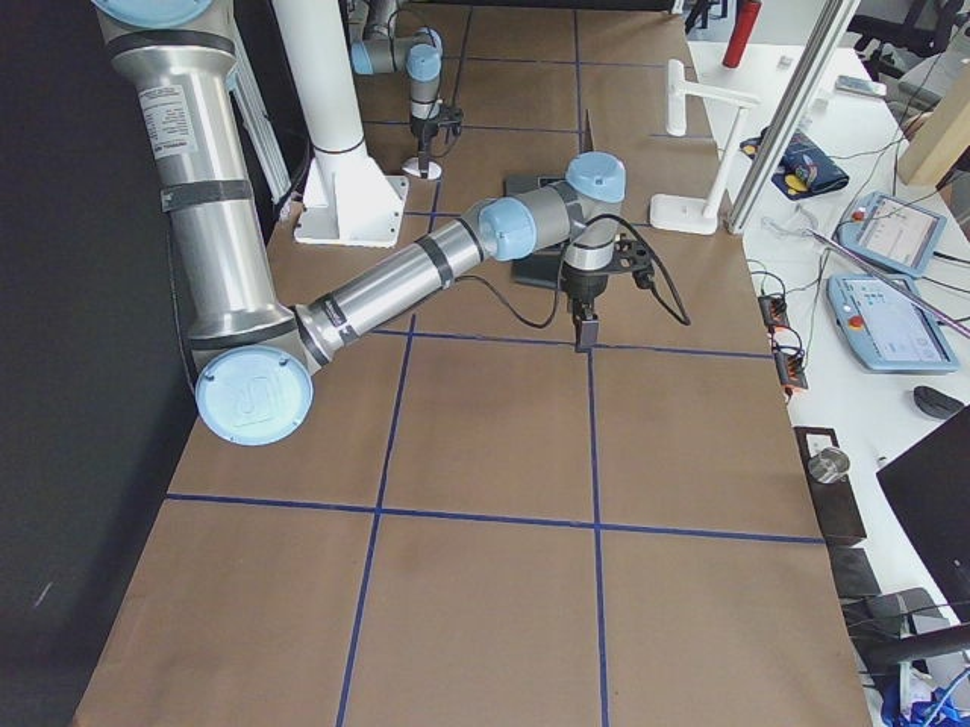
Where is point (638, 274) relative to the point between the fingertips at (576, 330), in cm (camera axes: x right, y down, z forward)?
6.9, -7.7, -13.7
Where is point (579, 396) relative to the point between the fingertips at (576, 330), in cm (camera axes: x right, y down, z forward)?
3.9, 12.7, 19.7
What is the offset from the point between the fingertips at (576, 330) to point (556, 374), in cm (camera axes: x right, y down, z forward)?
-0.4, 8.4, 22.8
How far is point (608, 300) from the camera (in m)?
1.31
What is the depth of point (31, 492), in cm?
83.8
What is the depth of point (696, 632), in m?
0.91
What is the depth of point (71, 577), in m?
0.96
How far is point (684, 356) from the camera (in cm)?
122.1
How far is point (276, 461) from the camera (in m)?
1.08
